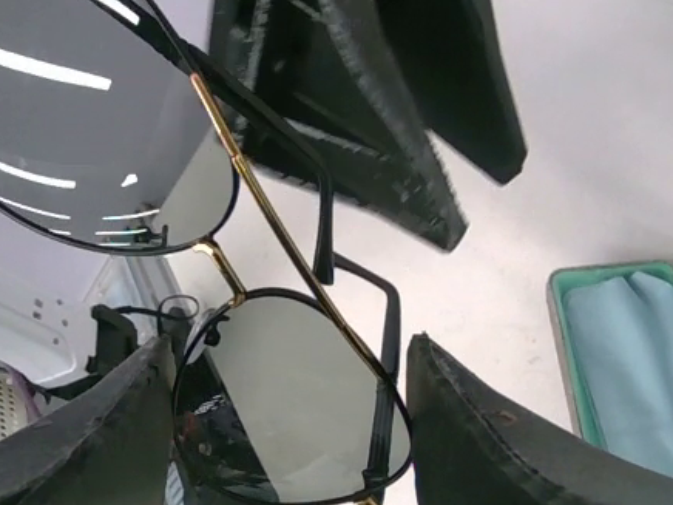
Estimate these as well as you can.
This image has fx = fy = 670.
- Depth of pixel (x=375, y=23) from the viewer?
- Looks like 18.2 cm.
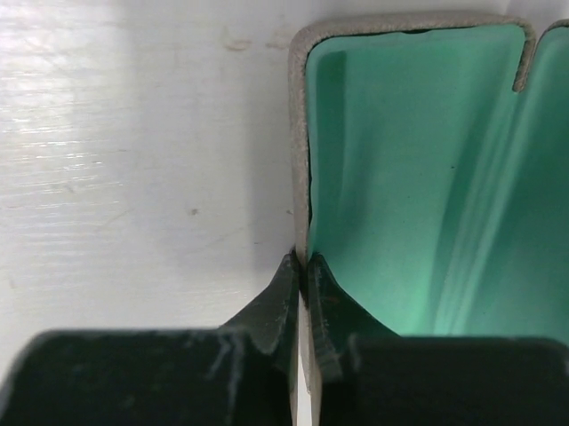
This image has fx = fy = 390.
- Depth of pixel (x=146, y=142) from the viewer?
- Looks like 11.4 cm.
